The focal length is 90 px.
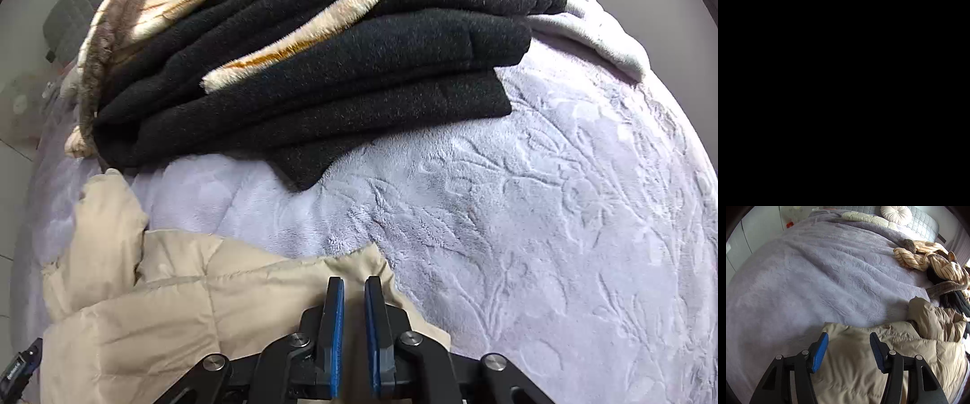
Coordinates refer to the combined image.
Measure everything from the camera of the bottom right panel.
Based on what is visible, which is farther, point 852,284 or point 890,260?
point 890,260

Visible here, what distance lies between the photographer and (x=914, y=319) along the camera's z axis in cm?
15.2

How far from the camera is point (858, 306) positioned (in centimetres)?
20.1

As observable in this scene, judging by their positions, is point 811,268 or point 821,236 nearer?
point 811,268

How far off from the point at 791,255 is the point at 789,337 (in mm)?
318

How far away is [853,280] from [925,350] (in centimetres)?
22.5

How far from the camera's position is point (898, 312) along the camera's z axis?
20.0 centimetres

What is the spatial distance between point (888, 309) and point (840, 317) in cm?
10.7

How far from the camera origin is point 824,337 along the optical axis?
0.10 metres

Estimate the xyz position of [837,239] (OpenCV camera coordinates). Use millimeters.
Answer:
(-57, -342, 362)

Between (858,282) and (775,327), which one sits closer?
(775,327)

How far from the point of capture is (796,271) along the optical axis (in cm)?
23.7

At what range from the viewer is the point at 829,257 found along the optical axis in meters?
0.26

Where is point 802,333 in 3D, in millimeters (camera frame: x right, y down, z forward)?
(-91, 46, 164)

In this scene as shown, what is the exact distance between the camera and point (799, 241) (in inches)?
13.71

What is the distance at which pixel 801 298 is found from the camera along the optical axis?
0.646 feet

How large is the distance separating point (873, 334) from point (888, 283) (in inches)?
7.37
